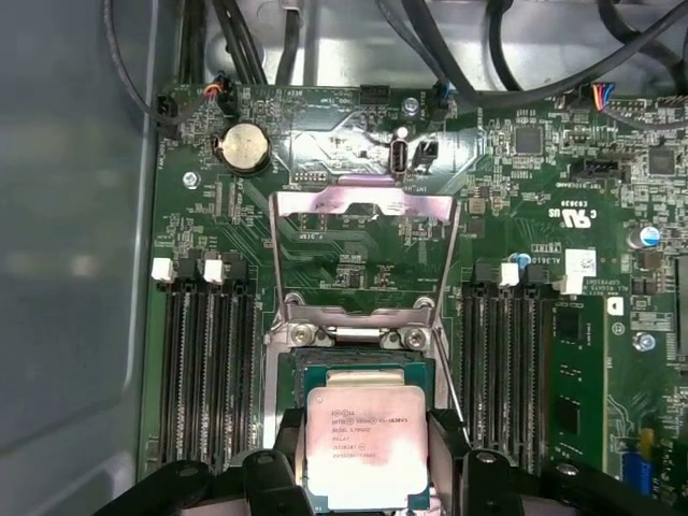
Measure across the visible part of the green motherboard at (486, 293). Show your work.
Physical span ≈ 21.2 cm
Edges: (168, 275), (678, 304)
Span in pixels = √((678 − 168)² + (304 − 275)²) = 511 px
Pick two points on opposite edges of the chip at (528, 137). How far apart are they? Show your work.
Physical span ≈ 1.2 cm
Edges: (528, 127), (528, 154)
Span in pixels = 154 − 127 = 27 px
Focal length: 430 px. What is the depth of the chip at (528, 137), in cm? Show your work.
Distance = focal length × physical span / span in pixels = 430 × 1.2 / 27 = 19.1 cm
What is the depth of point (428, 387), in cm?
15.9
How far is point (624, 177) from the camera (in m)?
0.18
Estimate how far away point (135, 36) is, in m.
0.17
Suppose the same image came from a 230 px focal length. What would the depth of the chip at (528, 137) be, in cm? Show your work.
Distance = focal length × physical span / span in pixels = 230 × 1.2 / 27 = 10.2 cm
